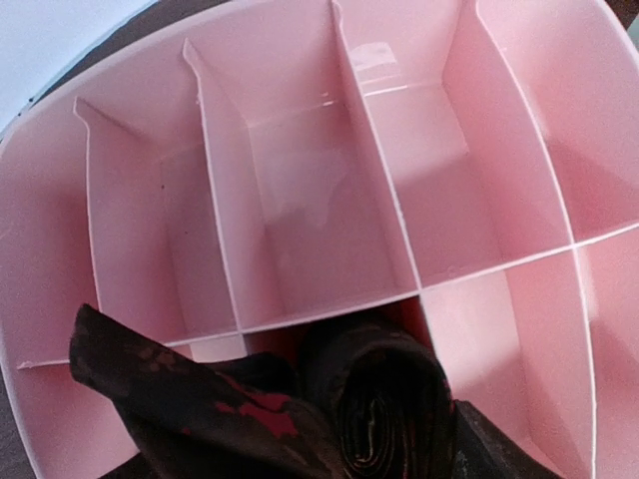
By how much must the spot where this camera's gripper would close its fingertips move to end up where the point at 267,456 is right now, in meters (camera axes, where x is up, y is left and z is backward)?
(0.012, 0.013, 0.037)

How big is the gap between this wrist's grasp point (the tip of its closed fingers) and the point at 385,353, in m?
0.027

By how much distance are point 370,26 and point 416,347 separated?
0.128m

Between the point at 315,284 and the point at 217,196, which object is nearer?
the point at 217,196

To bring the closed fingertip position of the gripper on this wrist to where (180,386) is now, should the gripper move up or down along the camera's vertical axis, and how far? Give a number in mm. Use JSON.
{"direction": "up", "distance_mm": 25}

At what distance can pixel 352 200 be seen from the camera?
17.0 centimetres

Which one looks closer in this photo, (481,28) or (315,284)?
(481,28)

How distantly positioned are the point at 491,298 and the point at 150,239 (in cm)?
18.2

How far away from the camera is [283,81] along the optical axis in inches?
5.80

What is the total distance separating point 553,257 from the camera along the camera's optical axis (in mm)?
110

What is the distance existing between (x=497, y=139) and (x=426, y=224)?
5.6cm

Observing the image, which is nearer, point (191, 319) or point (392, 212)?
point (392, 212)

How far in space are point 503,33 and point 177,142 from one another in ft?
0.613

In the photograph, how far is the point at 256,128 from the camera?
0.179m

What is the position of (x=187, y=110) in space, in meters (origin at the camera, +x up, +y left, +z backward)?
(0.070, 0.071, -0.148)

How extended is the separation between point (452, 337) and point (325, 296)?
0.228 ft

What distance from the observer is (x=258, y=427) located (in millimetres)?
60

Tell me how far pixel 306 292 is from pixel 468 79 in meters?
0.133

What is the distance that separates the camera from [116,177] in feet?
0.447

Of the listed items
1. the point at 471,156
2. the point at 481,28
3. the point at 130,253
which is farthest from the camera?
the point at 471,156

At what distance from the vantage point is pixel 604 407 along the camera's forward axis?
0.481 feet

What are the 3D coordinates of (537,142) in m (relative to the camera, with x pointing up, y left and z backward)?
(0.039, -0.076, -0.102)

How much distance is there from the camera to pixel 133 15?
0.211 metres

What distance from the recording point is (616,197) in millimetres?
120

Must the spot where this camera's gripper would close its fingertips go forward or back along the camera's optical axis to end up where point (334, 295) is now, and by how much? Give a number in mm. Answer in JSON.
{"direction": "forward", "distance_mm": 73}

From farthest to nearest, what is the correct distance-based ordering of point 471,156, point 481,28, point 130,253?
1. point 471,156
2. point 130,253
3. point 481,28

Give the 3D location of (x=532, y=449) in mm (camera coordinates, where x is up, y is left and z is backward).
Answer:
(-114, -116, -144)
